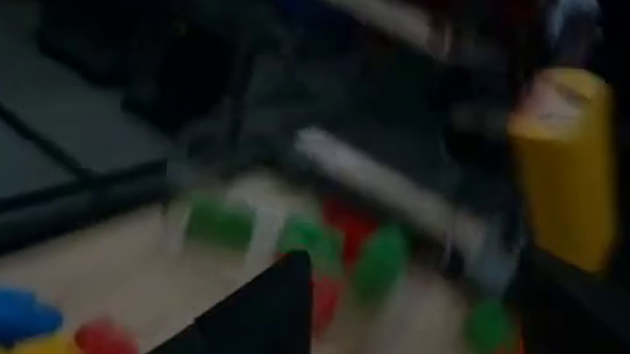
Q1. Give the end-effector-frame move to the red block at column 103, row 340, all three parts. (in cm) A rough figure will do.
A1. Left: 18 centimetres, down: 17 centimetres, forward: 22 centimetres

Q2. from the fingertips, is the green block at column 383, row 257 under 30 centimetres away
Reply YES or NO.
A2. NO

